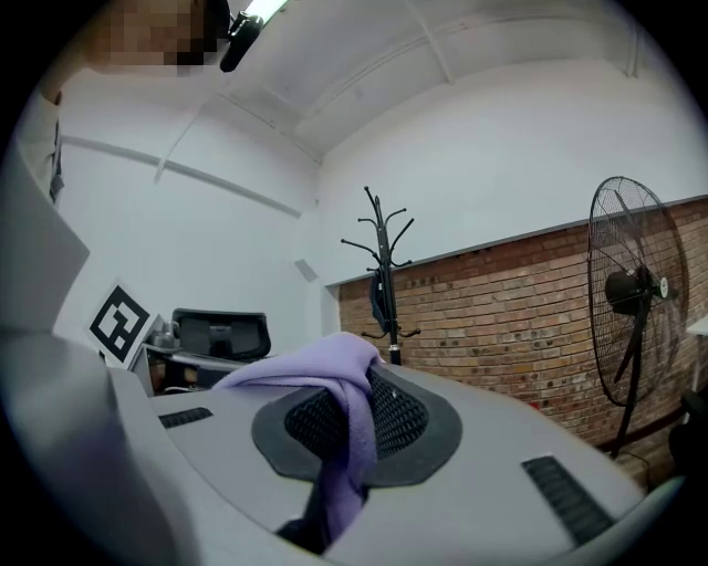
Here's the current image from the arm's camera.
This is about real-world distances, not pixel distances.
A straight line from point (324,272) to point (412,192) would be 3.1 ft long.
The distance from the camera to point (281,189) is 4.5 ft.
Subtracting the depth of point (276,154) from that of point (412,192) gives -1.0 ft.
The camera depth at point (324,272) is 4.8 ft.
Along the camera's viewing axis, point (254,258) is 3.8 ft out.
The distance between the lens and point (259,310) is 3.6 ft.
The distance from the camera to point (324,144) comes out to 5.5 ft.
